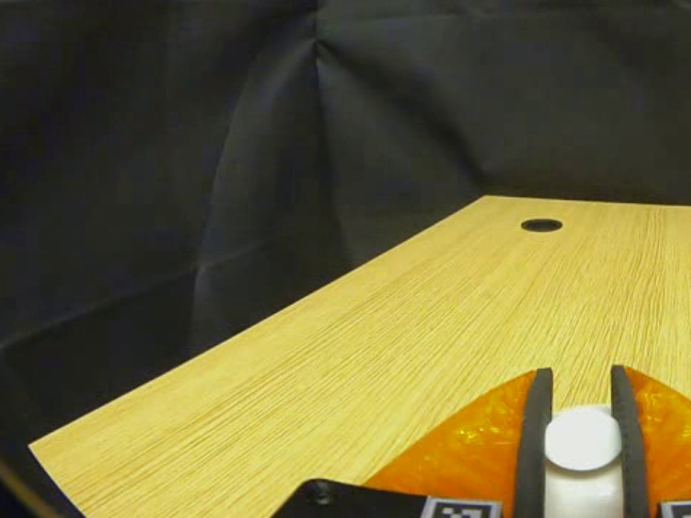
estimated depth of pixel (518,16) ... 56.4 cm
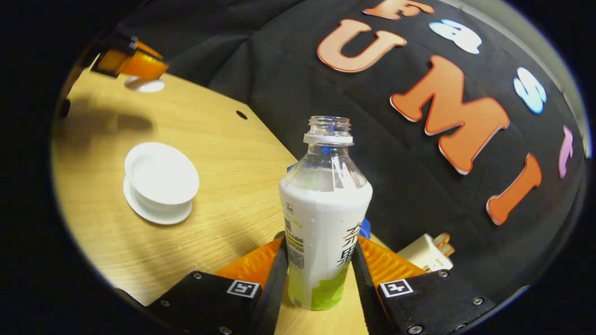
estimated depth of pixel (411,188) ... 40.3 cm
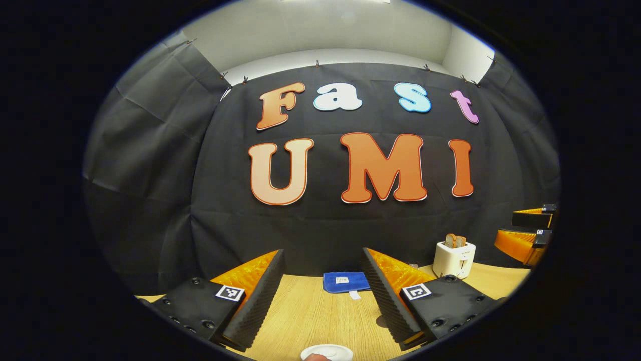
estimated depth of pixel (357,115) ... 68.7 cm
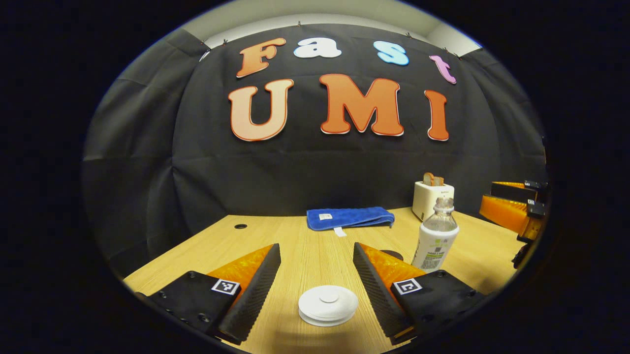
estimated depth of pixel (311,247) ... 46.6 cm
